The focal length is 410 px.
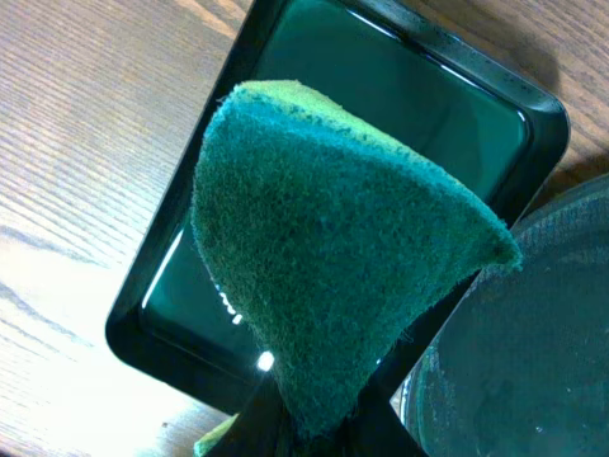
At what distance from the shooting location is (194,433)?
1.088 ft

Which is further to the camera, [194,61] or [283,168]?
[194,61]

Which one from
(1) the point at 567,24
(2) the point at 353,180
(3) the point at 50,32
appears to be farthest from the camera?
(3) the point at 50,32

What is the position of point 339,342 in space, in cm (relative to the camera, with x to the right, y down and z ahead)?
(0.6, 1.9, 6.7)

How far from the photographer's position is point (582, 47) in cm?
24.4

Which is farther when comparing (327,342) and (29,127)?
(29,127)

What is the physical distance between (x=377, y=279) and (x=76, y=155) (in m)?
0.280

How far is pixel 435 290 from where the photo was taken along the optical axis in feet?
0.233

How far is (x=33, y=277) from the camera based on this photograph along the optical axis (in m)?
0.309

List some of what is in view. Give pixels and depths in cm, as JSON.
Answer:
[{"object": "small tray", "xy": [416, 76], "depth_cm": 25.3}, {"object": "sponge", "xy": [327, 241], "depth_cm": 6.4}]

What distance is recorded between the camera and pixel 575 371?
0.291m

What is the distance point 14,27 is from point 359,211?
30.8 centimetres

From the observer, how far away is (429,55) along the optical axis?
24.7 centimetres

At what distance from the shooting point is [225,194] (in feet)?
0.223

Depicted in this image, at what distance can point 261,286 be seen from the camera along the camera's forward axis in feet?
0.224

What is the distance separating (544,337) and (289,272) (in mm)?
290

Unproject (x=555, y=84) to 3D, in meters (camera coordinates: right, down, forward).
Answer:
(0.156, -0.090, 0.250)

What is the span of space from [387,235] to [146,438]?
0.351 meters
